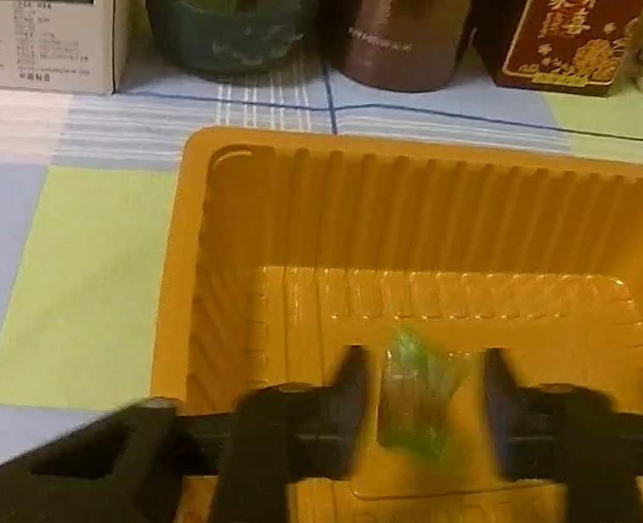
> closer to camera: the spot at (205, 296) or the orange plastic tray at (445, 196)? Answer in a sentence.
I'd say the spot at (205, 296).
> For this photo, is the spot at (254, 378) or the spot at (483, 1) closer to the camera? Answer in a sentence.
The spot at (254, 378) is closer to the camera.
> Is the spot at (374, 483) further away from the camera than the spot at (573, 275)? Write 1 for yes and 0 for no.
0
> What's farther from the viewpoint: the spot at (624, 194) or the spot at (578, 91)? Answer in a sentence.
The spot at (578, 91) sits farther back.
